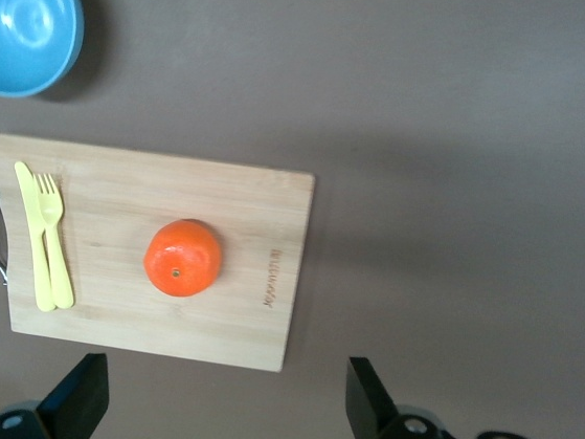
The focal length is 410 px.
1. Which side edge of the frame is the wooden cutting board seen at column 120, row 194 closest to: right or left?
Left.
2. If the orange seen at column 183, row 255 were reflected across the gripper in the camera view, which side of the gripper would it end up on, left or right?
Right.
